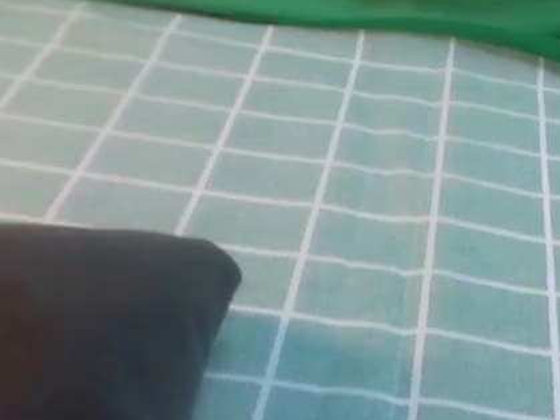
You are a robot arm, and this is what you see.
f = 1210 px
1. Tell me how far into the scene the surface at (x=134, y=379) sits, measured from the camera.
338mm
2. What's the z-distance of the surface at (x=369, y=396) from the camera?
389mm
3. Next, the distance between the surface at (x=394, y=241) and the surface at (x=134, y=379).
165mm
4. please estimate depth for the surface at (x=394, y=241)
476mm
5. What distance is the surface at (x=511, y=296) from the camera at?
446mm
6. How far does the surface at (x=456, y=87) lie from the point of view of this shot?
612mm
